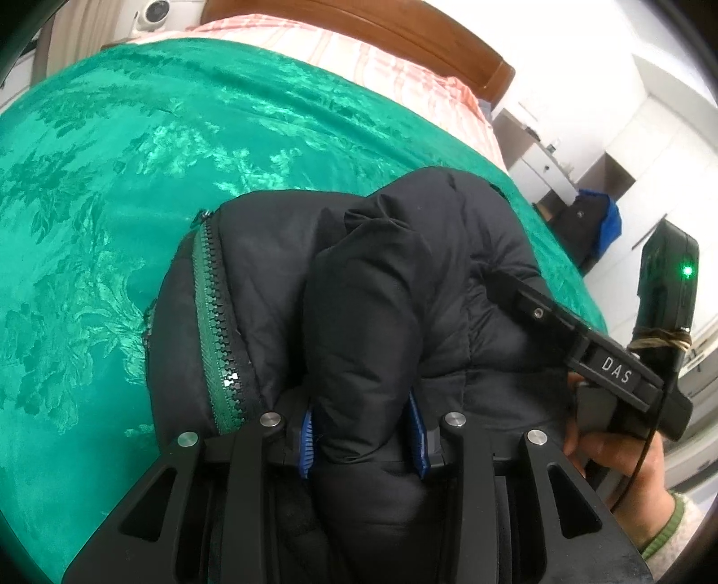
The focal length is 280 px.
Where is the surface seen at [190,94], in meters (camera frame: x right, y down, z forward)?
(-0.237, -0.294, 0.258)

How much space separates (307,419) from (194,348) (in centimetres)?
5.1

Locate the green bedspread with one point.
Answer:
[98, 188]

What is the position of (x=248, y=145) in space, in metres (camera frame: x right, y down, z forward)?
(-0.120, -0.172, 0.257)

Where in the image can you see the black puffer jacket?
(395, 278)

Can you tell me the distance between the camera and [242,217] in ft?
0.364

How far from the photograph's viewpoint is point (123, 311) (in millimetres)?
124

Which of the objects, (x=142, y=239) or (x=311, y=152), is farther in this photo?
(x=311, y=152)

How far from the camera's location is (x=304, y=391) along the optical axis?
9.1cm

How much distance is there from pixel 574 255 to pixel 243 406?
85.54 inches

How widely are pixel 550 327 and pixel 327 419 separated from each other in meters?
0.110

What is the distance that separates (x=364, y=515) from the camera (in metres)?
0.074

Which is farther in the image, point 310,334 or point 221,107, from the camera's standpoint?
point 221,107

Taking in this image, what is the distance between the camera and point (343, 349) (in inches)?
3.28

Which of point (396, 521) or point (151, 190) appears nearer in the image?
point (396, 521)

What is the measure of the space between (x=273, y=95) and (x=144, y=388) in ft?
1.490

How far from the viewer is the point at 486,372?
114 mm

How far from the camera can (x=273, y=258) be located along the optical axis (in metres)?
0.105

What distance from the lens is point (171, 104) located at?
0.229 m
